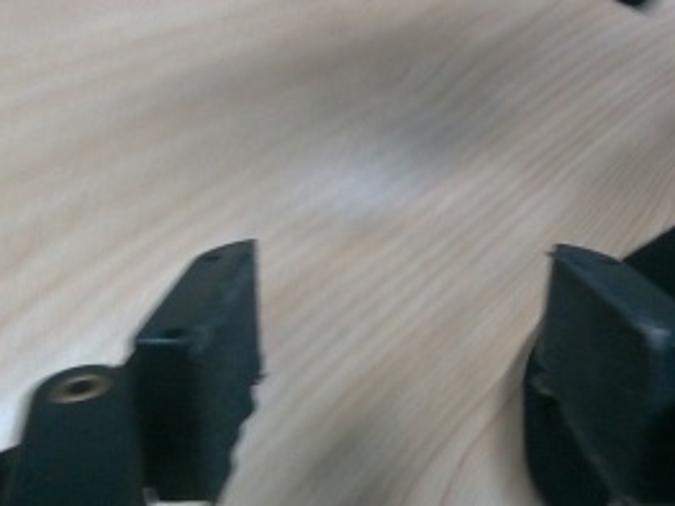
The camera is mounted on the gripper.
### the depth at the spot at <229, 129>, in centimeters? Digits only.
19.9

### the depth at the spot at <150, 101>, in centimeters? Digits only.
20.4

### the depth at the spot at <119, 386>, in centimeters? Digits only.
6.7

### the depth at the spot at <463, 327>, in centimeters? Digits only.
15.8

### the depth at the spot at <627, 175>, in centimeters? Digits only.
20.7

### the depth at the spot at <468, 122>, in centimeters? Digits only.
21.6

